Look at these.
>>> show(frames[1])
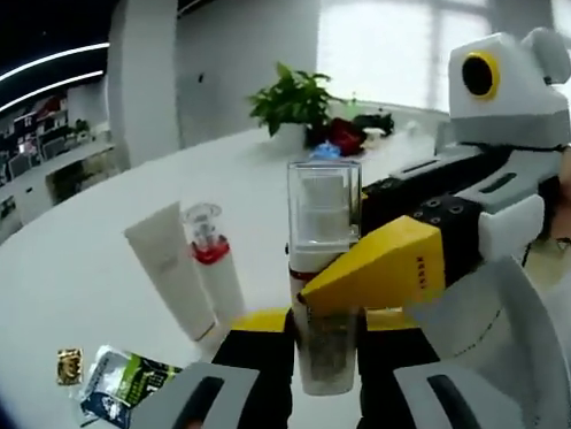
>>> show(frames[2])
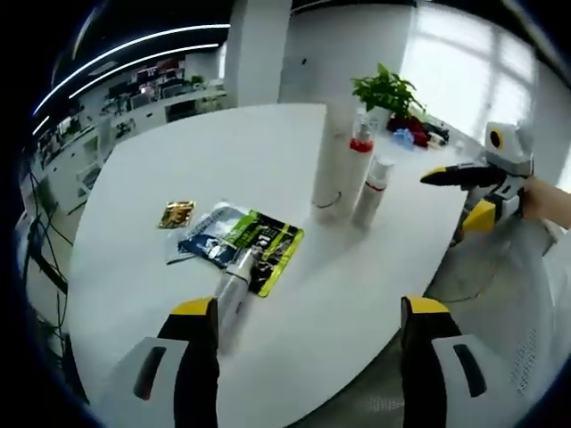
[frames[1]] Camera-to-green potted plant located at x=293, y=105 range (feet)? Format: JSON {"value_ft": 2.8}
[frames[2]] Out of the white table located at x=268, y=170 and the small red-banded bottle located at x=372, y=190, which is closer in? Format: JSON {"value": "small red-banded bottle"}
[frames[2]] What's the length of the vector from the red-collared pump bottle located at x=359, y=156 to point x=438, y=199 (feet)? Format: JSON {"value_ft": 1.1}
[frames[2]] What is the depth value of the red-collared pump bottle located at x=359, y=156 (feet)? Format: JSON {"value_ft": 0.8}
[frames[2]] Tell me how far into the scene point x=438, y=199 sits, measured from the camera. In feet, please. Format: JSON {"value_ft": 1.4}
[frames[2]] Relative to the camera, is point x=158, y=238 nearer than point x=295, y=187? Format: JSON {"value": true}
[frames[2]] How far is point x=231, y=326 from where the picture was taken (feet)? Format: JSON {"value_ft": 0.6}
